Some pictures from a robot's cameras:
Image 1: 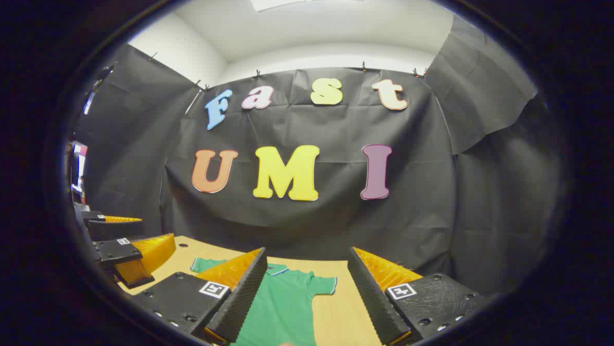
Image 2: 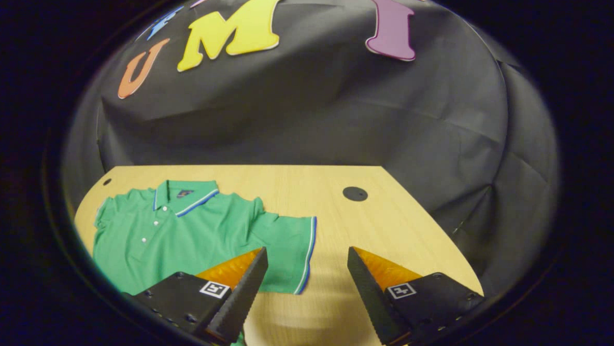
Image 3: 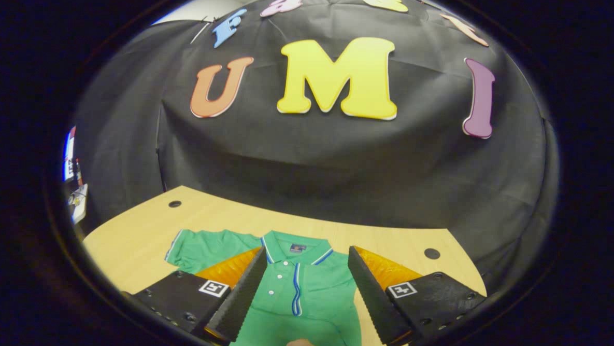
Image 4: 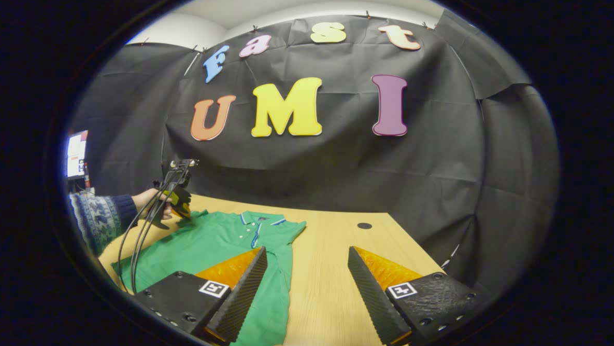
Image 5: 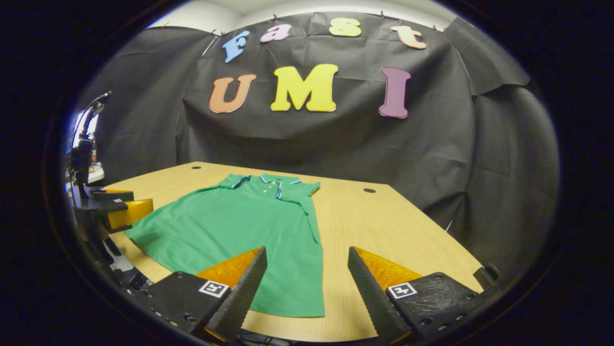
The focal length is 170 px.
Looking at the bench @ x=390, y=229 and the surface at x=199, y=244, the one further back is the bench @ x=390, y=229.
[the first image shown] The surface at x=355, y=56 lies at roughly 135.1 centimetres from the camera.
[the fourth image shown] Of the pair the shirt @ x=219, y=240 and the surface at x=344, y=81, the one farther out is the surface at x=344, y=81.
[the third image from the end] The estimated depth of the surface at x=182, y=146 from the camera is 64.1 centimetres.
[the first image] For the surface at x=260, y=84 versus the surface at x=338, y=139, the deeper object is the surface at x=260, y=84.
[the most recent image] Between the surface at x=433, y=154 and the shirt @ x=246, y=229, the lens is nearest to the shirt @ x=246, y=229.
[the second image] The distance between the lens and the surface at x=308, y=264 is 18.0 centimetres.
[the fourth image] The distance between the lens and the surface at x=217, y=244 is 37.5 centimetres.
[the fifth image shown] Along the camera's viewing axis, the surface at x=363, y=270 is 9.5 centimetres out.
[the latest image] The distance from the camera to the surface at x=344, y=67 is 66.3 centimetres.
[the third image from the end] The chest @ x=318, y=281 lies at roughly 25.8 centimetres from the camera.
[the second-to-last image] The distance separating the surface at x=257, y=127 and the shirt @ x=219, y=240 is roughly 58.8 centimetres.
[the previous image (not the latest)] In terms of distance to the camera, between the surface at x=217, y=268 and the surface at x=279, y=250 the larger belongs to the surface at x=279, y=250.
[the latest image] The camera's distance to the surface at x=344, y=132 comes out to 75.8 centimetres.
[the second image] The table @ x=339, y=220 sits 26.3 centimetres from the camera.
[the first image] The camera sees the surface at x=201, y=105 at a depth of 110.4 centimetres.
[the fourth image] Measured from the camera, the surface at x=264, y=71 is 70.8 centimetres away.
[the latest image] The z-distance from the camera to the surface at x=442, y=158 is 58.2 centimetres.
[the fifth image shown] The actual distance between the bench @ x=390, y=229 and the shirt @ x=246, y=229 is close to 33.8 centimetres.
